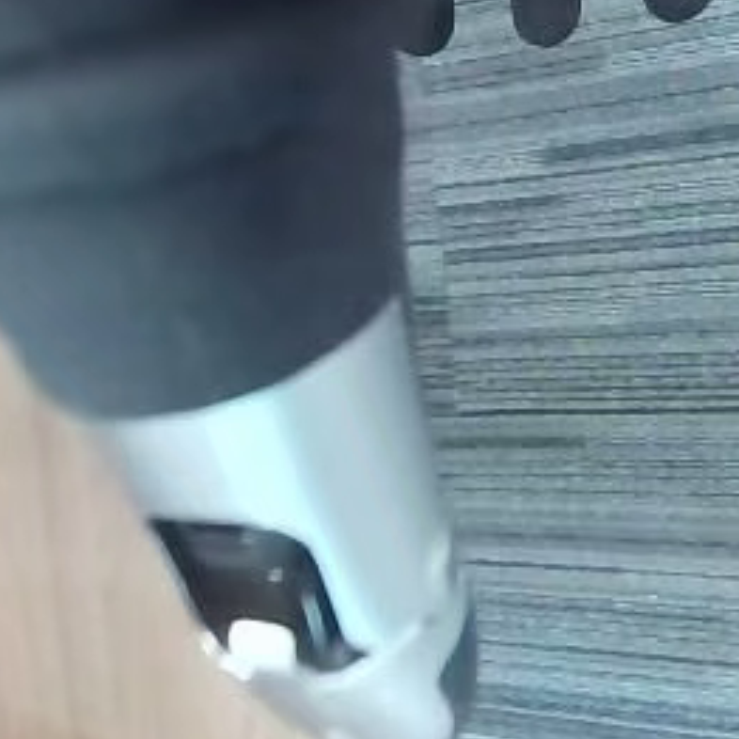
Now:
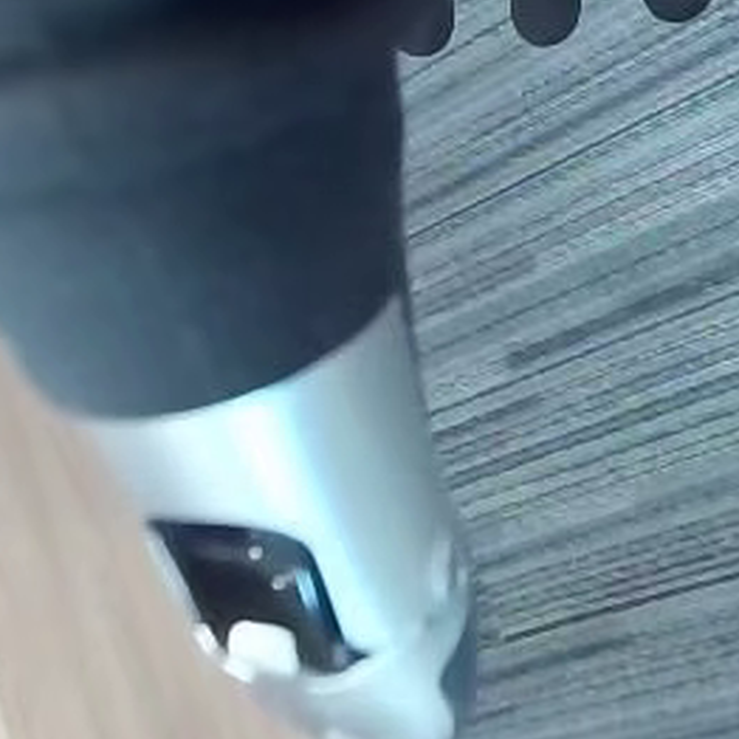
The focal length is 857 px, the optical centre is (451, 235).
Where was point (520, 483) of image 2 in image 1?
[519, 276]
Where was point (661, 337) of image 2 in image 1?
[709, 170]
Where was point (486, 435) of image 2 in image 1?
[499, 221]
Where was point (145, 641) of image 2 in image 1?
hidden
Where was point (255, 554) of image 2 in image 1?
on the gripper
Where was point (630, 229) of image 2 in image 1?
[715, 53]
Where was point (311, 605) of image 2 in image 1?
on the gripper
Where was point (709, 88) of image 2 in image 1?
out of view
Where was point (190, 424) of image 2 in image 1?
on the gripper
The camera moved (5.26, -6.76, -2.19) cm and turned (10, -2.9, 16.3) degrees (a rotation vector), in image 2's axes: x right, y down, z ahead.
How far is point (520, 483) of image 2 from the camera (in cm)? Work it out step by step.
In image 1: (519, 276)
Lens distortion: small
Without the rotation = (519, 276) rotated by (-10, 2.9, -16.3) degrees = (595, 400)
Shift in y = 400 − 483 = -83 px
Pixels from centre = 400 − 235 = 165 px
Depth = (focal length × move down − pixels from centre × move ahead) ÷ shift = (857 × (-6.76) − 165 × (-2.19)) ÷ (-83) = (-5793.32 − (-361.35)) ÷ (-83) = -5431.97 ÷ (-83) = 65.4 cm
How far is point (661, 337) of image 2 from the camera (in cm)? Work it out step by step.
In image 1: (709, 170)
Lens distortion: small
Without the rotation = (709, 170) rotated by (-10, 2.9, -16.3) degrees = (747, 241)
Shift in y = 241 − 337 = -96 px
Pixels from centre = 241 − 235 = 6 px
Depth = (focal length × move down − pixels from centre × move ahead) ÷ shift = (857 × (-6.76) − 6 × (-2.19)) ÷ (-96) = (-5793.32 − (-13.14)) ÷ (-96) = -5780.18 ÷ (-96) = 60.2 cm
